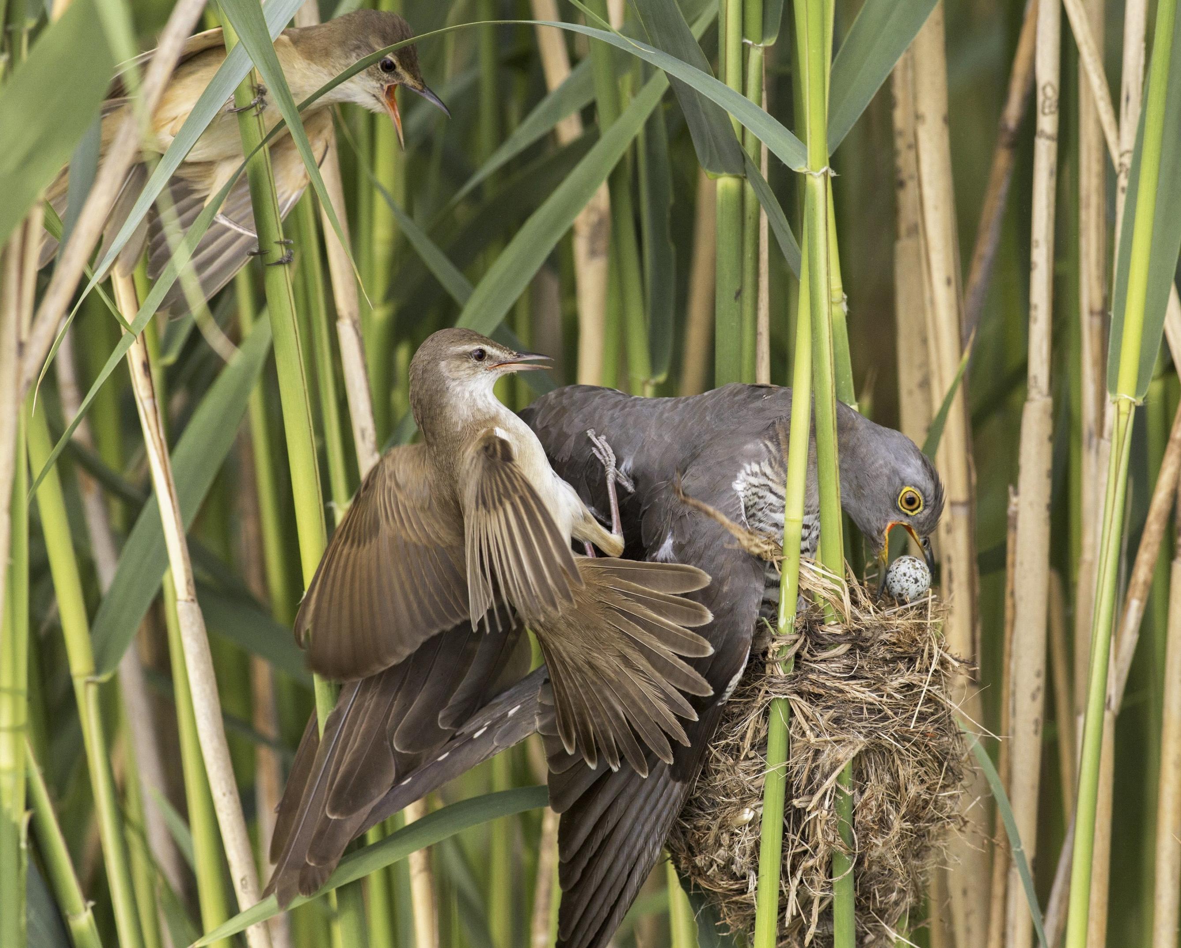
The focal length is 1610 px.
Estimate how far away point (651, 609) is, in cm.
56.6
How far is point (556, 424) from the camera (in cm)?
66.8
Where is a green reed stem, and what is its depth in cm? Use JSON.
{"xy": [293, 417], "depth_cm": 54.9}
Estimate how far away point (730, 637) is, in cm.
59.3
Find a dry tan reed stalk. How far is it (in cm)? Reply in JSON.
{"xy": [954, 449], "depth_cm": 71.3}
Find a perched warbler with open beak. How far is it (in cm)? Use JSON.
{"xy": [226, 137], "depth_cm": 63.1}
